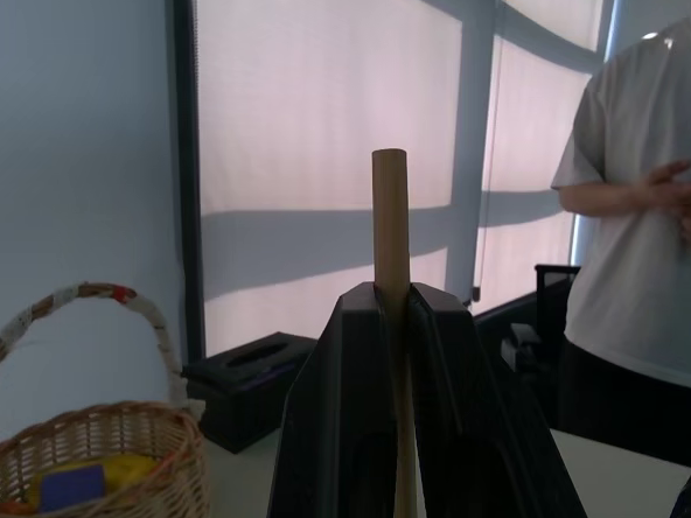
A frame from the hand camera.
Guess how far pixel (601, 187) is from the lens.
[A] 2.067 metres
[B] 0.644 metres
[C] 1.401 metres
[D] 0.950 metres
D
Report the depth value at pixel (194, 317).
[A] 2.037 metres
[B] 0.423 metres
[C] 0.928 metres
C
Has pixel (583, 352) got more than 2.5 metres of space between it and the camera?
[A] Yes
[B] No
B
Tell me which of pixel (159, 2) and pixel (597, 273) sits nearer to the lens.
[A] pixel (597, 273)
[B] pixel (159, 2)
B
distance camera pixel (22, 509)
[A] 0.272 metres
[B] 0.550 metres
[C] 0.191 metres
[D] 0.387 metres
D
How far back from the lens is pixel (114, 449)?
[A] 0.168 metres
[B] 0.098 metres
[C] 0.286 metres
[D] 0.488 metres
D
